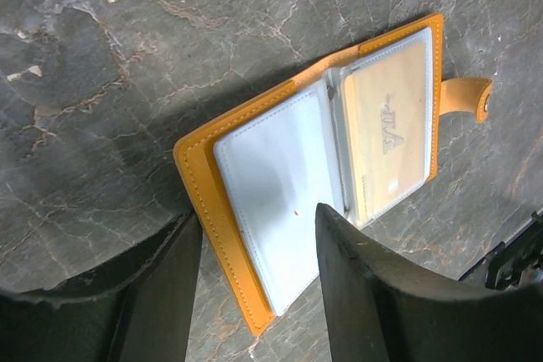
<question>Keeping the card holder at (x=279, y=157) where it is, which way must the gold card be moved to reach it, right or left?
(a) left (b) right</question>
<answer>a</answer>
<question>In the image, does the gold card appear up or down from the card holder at (x=279, y=157)?
(a) down (b) up</question>
<answer>b</answer>
